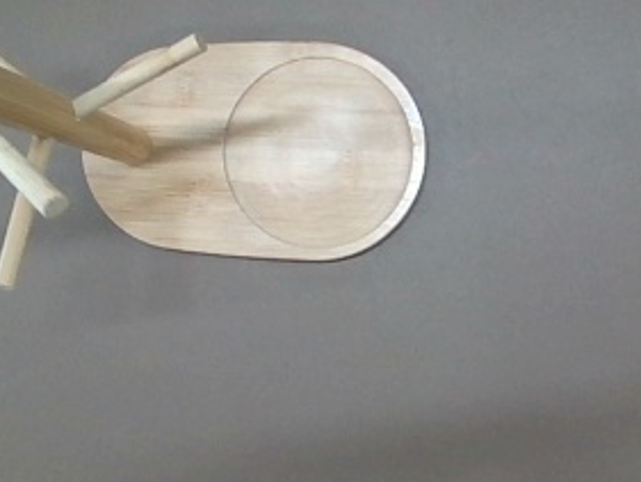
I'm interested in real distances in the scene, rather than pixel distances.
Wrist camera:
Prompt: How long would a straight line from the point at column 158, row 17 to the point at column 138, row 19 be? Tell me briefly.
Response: roughly 0.5 inches

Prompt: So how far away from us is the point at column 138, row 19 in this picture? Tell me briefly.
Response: Looks like 23.3 inches.

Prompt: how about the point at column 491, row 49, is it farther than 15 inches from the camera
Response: Yes

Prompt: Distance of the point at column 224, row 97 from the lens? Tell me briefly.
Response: Approximately 22.6 inches.

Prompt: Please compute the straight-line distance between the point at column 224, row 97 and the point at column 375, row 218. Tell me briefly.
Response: Roughly 4.8 inches.

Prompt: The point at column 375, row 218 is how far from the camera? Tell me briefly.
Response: About 22.0 inches from the camera.

